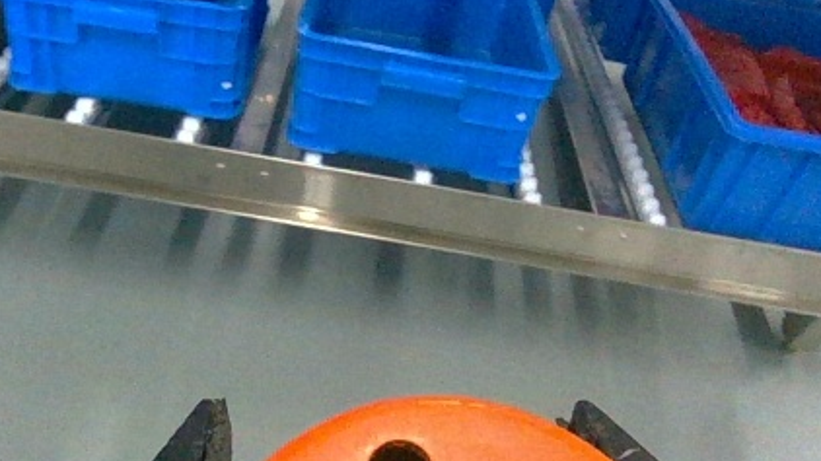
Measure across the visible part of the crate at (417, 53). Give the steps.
Real size ≈ 31.8 cm
Opposite edges: (300, 34), (557, 77)
Size in pixels = √((557 − 300)² + (77 − 34)²) = 261 px
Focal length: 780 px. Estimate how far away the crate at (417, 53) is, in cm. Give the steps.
Depth = focal length × real size / size in pixels = 780 × 31.8 / 261 = 95.0 cm
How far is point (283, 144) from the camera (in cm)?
109.7
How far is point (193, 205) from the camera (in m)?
1.051
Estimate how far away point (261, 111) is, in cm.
107.1
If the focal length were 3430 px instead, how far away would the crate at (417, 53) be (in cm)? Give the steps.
Depth = focal length × real size / size in pixels = 3430 × 31.8 / 261 = 417.9 cm
